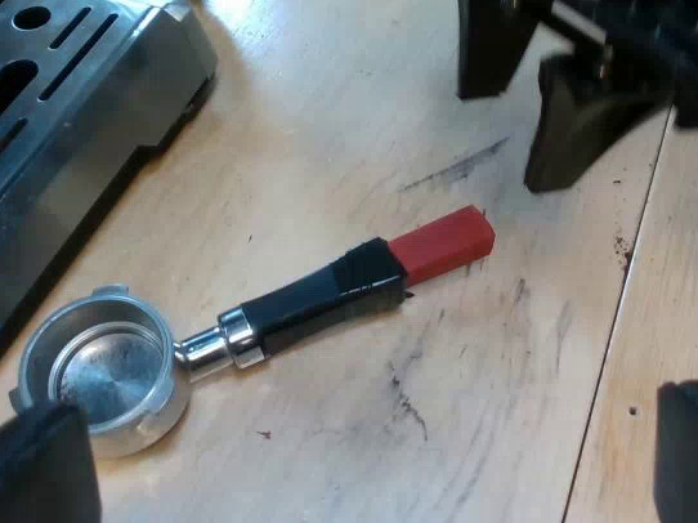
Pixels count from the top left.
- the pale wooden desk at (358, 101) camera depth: 44 cm.
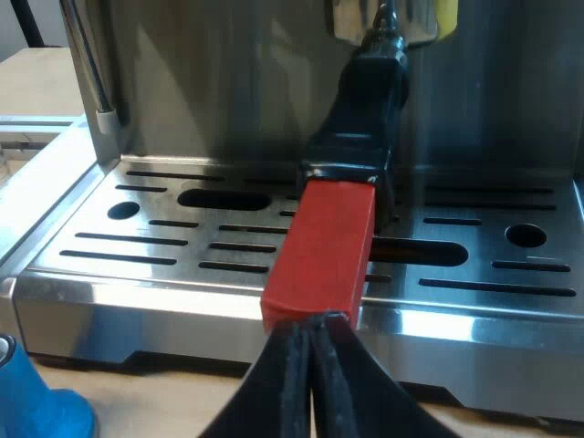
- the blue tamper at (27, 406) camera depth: 24 cm.
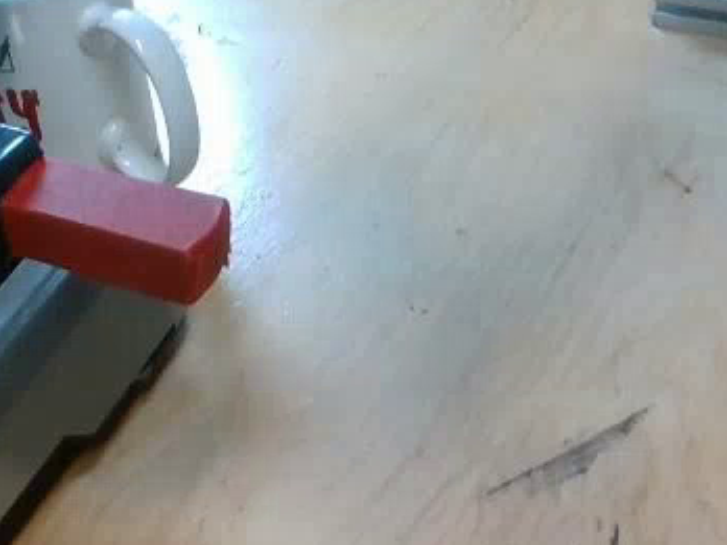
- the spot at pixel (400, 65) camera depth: 60 cm.
